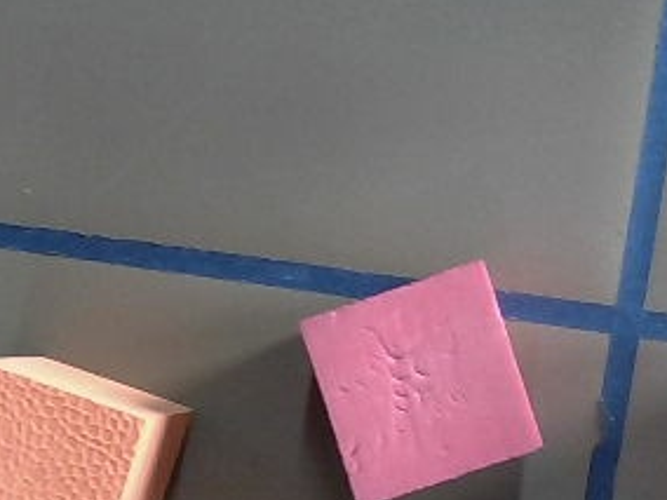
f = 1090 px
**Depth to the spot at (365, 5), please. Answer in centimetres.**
39.3

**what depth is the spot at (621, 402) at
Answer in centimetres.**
36.9

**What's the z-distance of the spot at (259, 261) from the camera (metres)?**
0.387

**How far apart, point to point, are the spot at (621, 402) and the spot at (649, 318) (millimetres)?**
31

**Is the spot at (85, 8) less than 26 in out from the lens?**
yes

